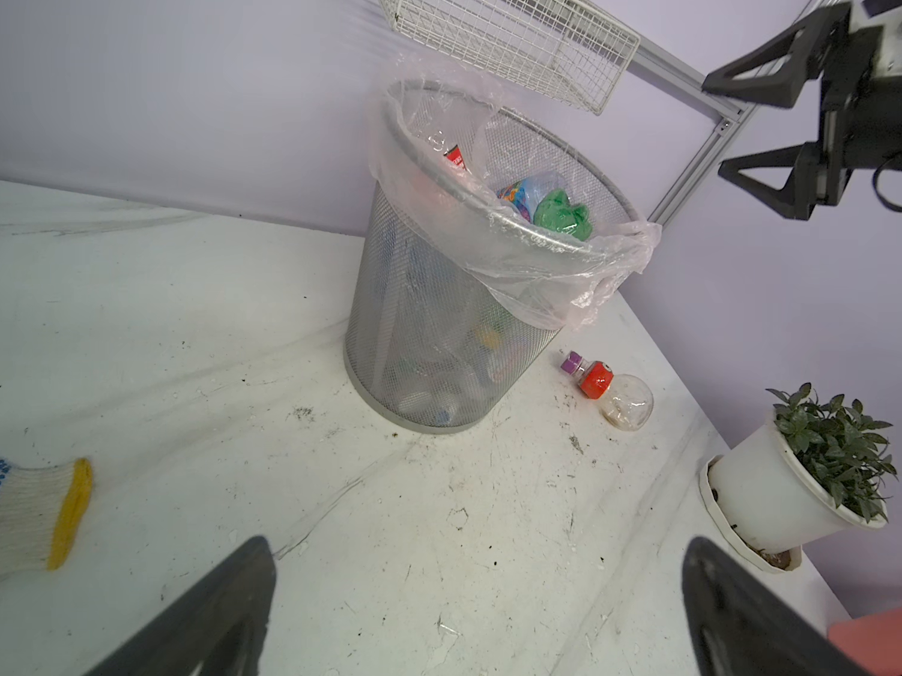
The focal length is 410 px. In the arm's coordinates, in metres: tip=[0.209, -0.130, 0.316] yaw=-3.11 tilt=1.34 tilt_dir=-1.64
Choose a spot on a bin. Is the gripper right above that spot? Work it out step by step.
Bin: at (439, 350)
Going straight down, the gripper lands: below the picture
Offset right in the picture ≈ 0.033 m
Offset up in the picture ≈ 0.241 m
Picture right, in the arm's axes = (cos(yaw), sin(yaw)) = (cos(-3.11), sin(-3.11)) = (-1.000, -0.032)
Picture up, in the arm's axes = (-sin(yaw), cos(yaw)) = (0.032, -1.000)
Move = offset right × picture right + offset up × picture up = 0.033 × (-1.000, -0.032) + 0.241 × (0.032, -1.000) = (-0.025, -0.242) m
Goal = tip + move = (0.209, -0.130) + (-0.025, -0.242) = (0.184, -0.372) m
Length of the move = √((-0.025)² + (-0.242)²) = 0.243 m
Lined up (within 0.02 m)? 0.243 ≥ 0.02, so no
